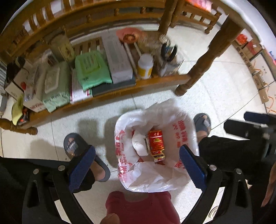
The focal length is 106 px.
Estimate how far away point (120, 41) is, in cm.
39.9
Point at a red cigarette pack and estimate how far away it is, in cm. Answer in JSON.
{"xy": [156, 142], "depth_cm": 42.3}
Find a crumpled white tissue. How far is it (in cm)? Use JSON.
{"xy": [138, 144], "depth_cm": 40.6}
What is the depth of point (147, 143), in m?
0.431
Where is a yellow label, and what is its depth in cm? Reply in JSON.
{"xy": [140, 71], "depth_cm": 31.9}
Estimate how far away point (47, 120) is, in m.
0.465
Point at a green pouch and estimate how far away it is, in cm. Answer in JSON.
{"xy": [91, 70], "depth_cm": 28.8}
